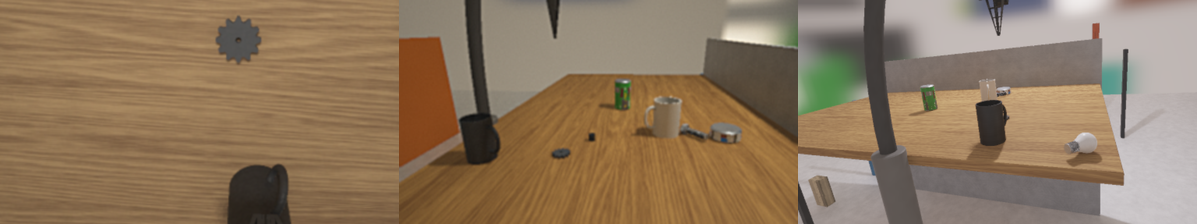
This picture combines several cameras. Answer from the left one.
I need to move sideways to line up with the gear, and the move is 1.4 cm to the left.
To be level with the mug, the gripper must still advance 23.7 cm.
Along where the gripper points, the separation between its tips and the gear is 29.3 cm.
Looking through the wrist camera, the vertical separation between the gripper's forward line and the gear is 0.5 cm up.
